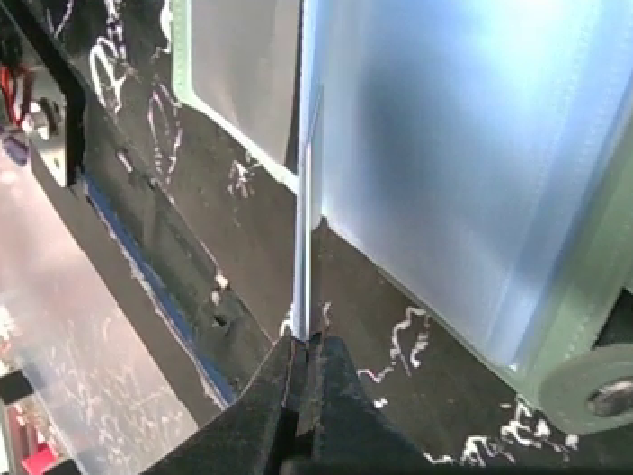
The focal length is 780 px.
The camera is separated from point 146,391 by 442 mm.
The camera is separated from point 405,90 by 165 mm.
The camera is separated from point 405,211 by 179 mm.
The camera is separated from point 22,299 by 633 mm.
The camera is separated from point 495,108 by 148 mm.
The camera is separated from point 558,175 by 143 mm.
